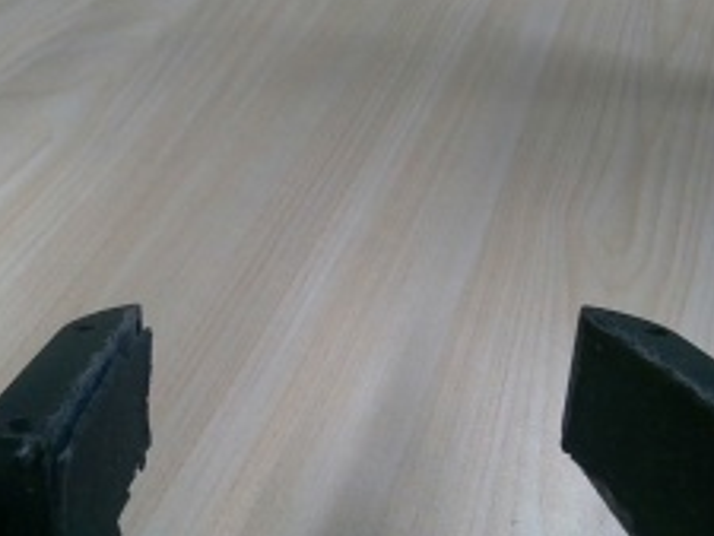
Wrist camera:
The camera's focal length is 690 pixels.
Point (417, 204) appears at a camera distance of 20.0 cm.
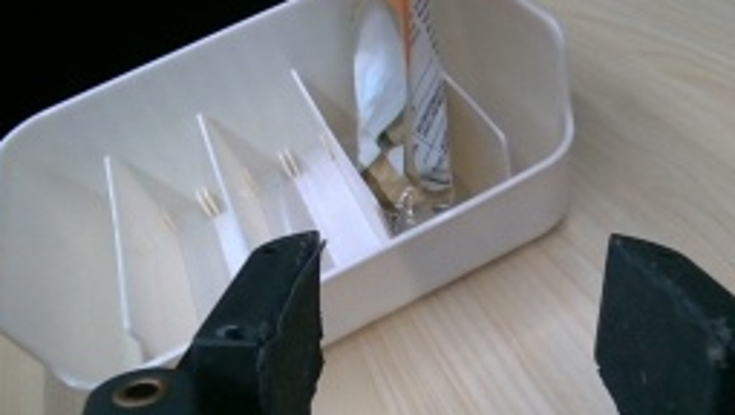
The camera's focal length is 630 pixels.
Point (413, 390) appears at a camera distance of 25.0 cm.
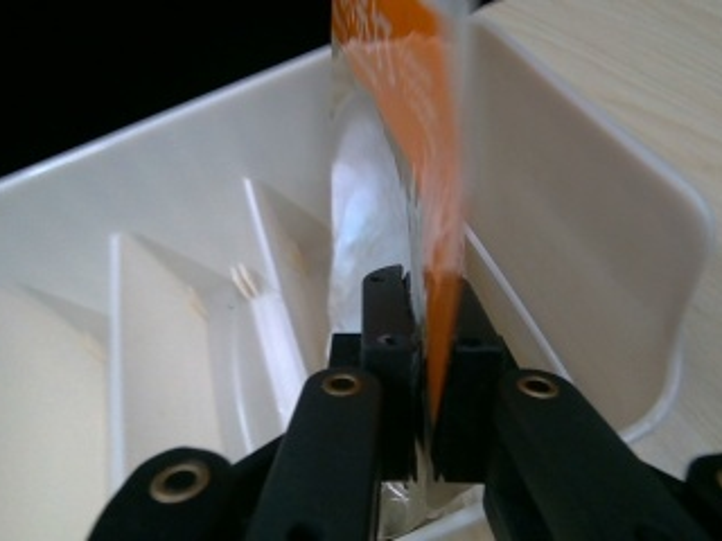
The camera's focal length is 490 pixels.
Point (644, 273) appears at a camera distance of 12.4 cm.
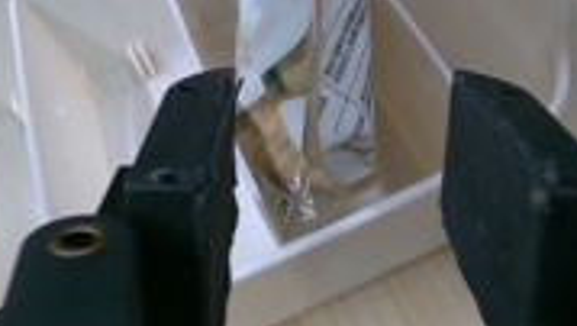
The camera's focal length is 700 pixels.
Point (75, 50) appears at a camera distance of 26.9 cm.
